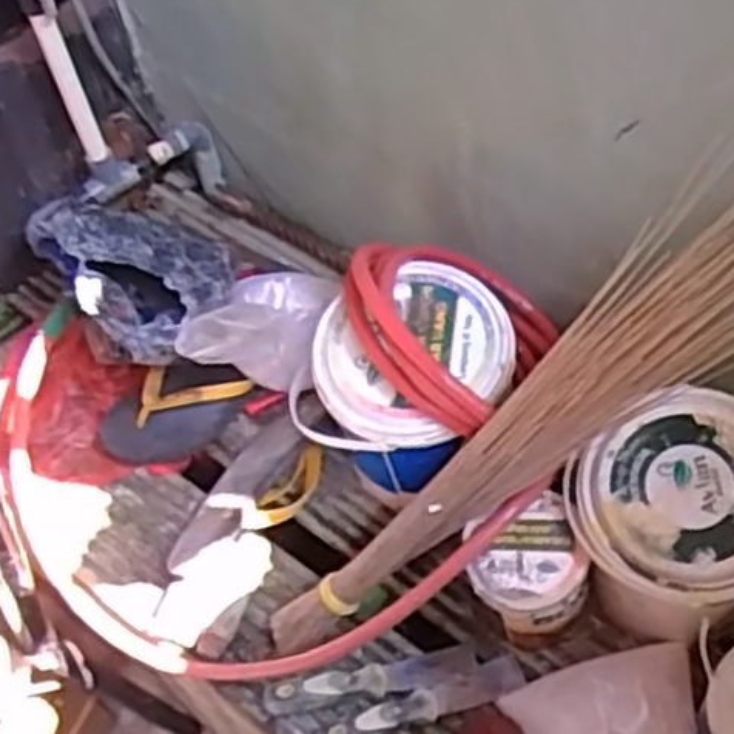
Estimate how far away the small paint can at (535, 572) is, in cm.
92.9
